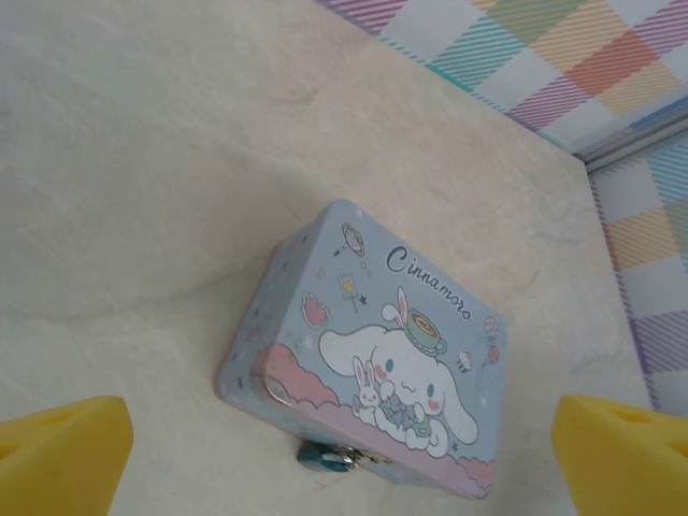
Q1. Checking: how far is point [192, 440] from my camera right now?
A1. Looks like 24.0 cm.

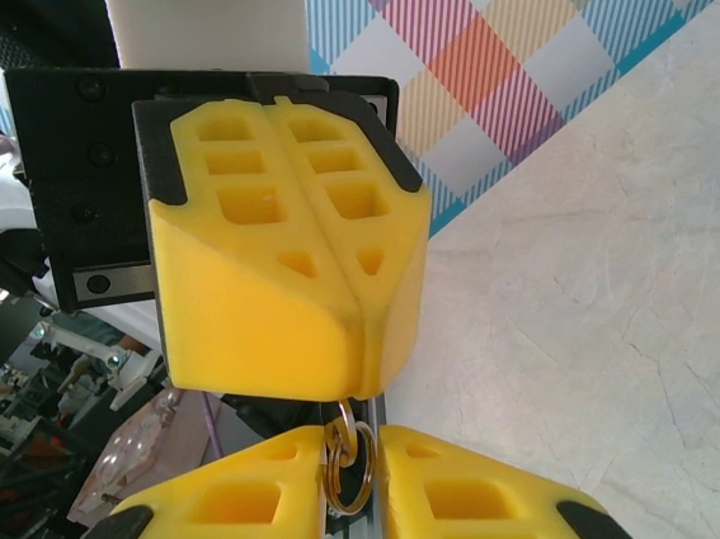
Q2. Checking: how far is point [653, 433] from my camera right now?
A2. Looks like 30.6 cm.

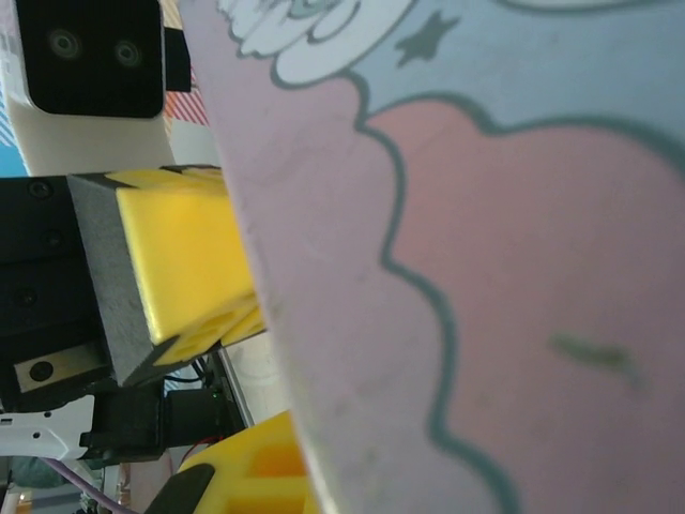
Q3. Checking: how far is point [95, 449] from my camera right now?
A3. Looks like 39.7 cm.

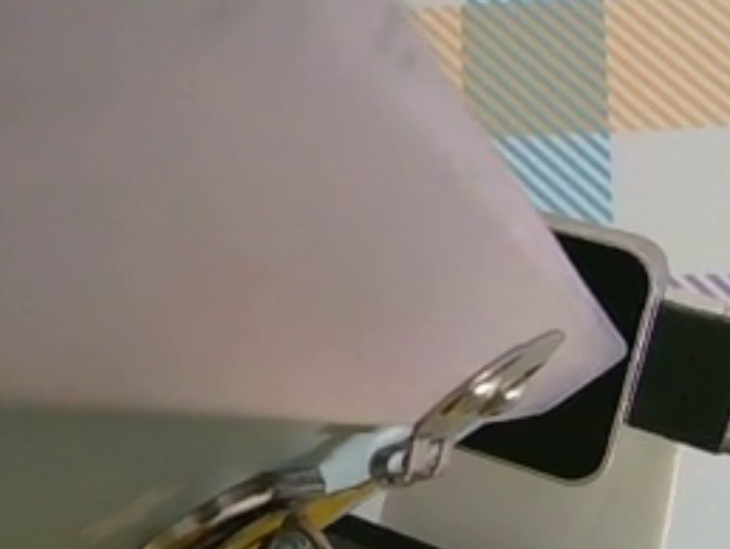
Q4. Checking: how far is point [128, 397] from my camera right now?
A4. Looks like 6.3 cm.

